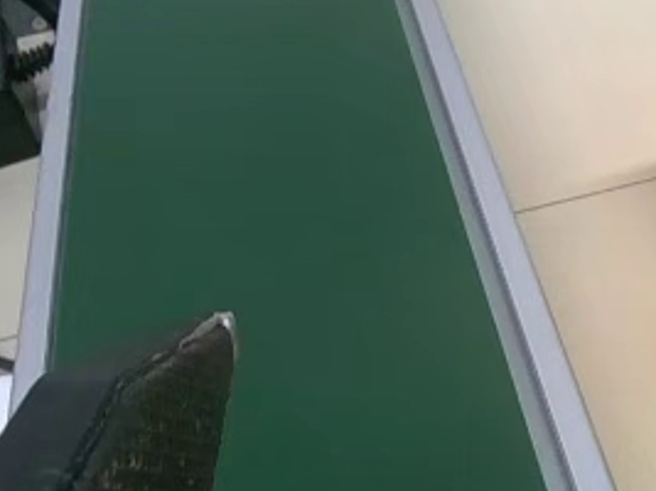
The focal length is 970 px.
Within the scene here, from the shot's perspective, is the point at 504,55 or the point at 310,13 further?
the point at 504,55

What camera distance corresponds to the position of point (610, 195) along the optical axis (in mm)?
279

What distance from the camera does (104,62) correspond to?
257 millimetres

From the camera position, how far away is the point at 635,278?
10.05 inches

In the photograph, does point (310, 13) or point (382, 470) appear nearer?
point (382, 470)

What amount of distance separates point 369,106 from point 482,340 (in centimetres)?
7.3

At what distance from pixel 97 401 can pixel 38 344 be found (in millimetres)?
120

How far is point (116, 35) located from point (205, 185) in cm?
7.3

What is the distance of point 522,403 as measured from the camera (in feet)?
0.509

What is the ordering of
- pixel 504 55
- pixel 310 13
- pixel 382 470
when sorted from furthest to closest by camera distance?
pixel 504 55 > pixel 310 13 > pixel 382 470

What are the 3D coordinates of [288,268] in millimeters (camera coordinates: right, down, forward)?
(-7, 5, 189)

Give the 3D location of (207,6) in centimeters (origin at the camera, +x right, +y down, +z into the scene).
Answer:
(-3.1, -6.3, 26.5)

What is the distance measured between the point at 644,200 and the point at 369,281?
0.128 meters

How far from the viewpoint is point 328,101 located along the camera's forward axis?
0.732 feet

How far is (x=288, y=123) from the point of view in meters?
0.221

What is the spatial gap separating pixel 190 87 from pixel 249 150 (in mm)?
33

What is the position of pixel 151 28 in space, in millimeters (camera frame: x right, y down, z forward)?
(-45, -57, 264)

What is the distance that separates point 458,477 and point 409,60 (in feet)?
0.368

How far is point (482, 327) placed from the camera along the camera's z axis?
16.8 centimetres

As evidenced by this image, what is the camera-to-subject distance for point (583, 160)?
0.961 feet

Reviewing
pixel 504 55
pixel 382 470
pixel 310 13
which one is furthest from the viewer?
pixel 504 55

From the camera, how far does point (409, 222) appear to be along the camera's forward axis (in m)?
0.190
